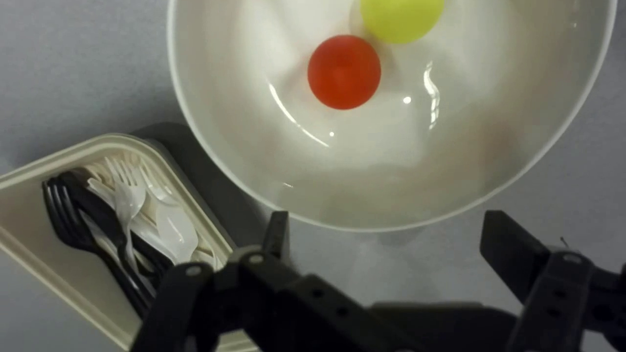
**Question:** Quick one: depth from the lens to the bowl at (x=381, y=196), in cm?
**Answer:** 21.6 cm

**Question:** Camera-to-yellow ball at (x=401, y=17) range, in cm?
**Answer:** 17.6 cm

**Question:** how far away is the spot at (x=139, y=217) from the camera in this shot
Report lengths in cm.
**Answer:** 29.3 cm

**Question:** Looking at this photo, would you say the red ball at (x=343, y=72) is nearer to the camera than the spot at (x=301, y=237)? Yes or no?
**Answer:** yes

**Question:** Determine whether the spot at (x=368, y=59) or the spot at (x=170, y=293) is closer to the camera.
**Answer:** the spot at (x=170, y=293)

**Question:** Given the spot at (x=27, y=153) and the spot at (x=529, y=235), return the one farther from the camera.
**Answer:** the spot at (x=27, y=153)

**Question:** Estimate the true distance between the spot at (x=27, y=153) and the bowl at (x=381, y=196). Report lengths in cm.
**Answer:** 26.9 cm

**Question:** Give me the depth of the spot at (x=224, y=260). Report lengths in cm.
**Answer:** 27.3 cm

